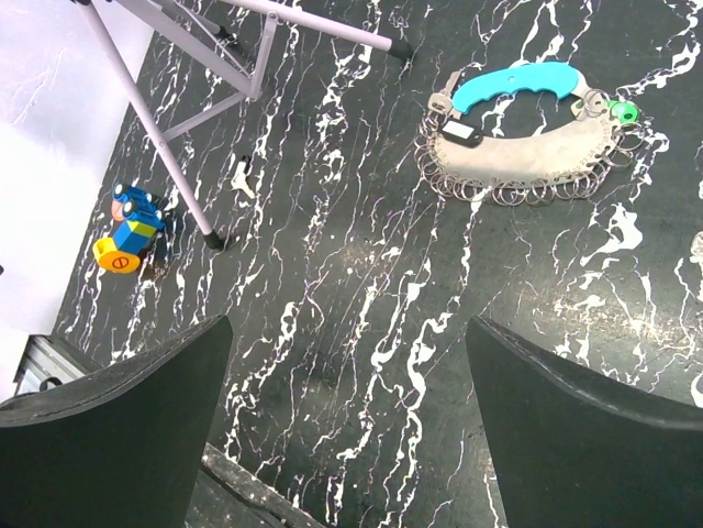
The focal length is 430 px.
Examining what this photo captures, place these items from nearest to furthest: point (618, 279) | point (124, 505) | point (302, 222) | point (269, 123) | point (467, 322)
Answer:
point (124, 505), point (618, 279), point (467, 322), point (302, 222), point (269, 123)

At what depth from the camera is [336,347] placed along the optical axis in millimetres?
467

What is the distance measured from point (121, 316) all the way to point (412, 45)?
1.926ft

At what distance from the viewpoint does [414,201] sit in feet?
1.48

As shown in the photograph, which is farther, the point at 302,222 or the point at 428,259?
the point at 302,222

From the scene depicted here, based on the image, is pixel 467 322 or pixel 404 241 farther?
pixel 404 241

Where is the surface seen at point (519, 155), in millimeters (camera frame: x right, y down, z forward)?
(156, -105, 402)

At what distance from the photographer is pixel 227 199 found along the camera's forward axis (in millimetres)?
609

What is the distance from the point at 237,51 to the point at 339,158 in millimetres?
306

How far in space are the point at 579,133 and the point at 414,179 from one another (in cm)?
15.9

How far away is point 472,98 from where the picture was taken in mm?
436

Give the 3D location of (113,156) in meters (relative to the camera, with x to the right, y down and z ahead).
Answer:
(-0.451, -0.211, 0.809)

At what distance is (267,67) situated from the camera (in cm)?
62.3

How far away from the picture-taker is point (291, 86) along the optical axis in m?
0.59

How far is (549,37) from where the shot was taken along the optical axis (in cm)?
41.1

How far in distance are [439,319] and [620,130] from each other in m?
0.22

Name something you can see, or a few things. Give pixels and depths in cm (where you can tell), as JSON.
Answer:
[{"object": "keyring", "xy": [527, 154]}, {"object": "bright blue handle", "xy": [516, 86], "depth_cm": 41.5}]

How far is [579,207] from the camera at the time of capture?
1.206 feet
